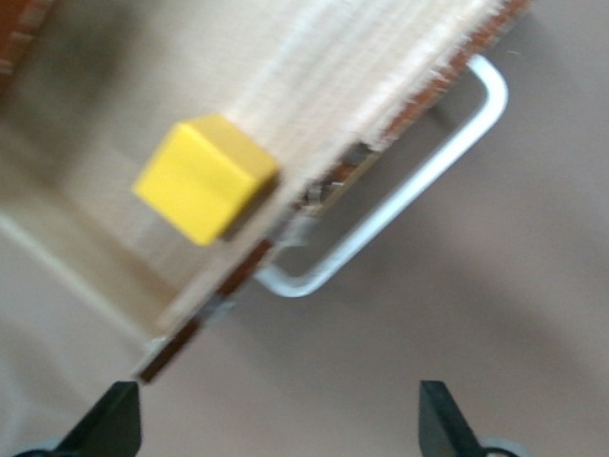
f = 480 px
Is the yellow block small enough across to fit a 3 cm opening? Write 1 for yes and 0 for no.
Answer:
0
